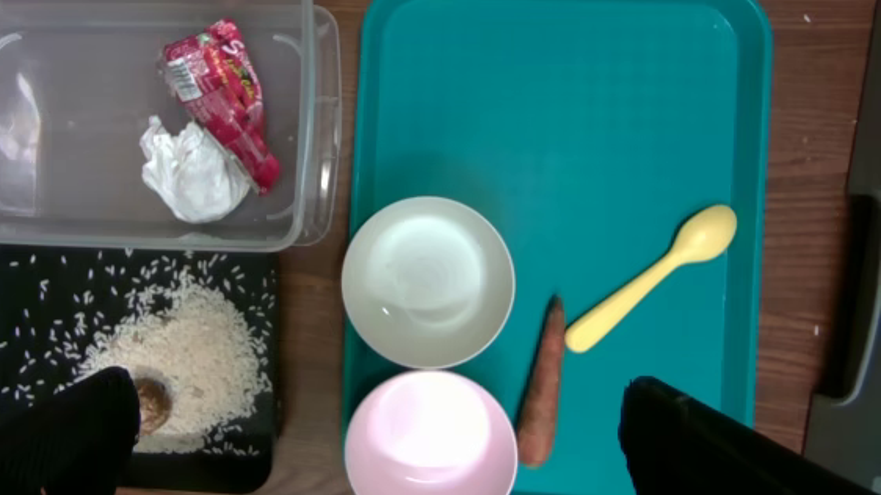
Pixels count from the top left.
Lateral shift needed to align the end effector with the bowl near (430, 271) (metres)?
0.038 to the right
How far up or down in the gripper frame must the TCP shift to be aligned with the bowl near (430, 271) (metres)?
0.142 down
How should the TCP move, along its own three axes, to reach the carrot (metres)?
0.116 to the right, 0.227 down, 0.199 forward
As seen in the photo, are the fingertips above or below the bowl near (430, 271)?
below
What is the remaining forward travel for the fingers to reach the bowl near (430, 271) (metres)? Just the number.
0.268
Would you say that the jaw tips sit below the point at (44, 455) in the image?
no
